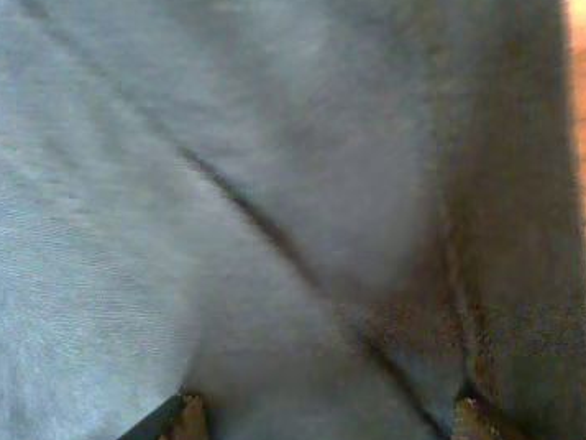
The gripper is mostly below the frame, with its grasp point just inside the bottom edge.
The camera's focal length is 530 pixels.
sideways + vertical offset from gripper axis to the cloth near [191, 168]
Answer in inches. left: 0.9 in; up: 1.7 in
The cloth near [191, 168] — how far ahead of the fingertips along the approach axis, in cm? 1.4 cm
